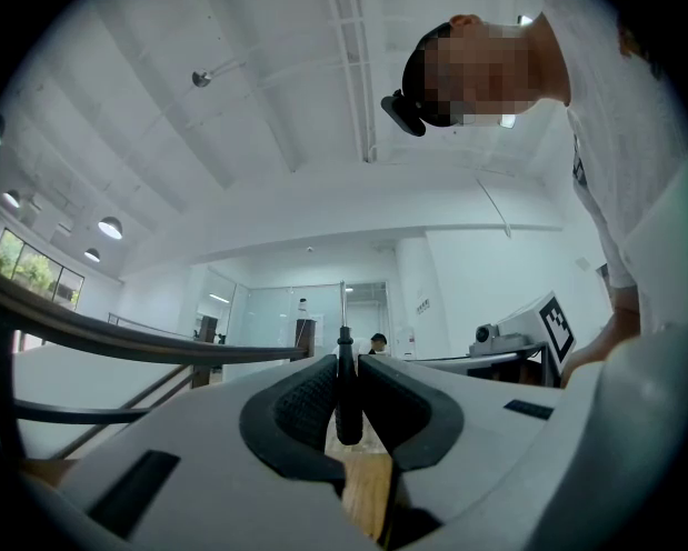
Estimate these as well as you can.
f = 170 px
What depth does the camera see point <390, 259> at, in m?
4.021 m
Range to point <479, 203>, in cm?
176.1 cm
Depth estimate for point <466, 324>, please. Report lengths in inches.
52.7 in
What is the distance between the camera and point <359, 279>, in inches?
155.6 in
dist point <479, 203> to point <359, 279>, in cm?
281.8 cm
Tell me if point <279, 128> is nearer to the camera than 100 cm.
no
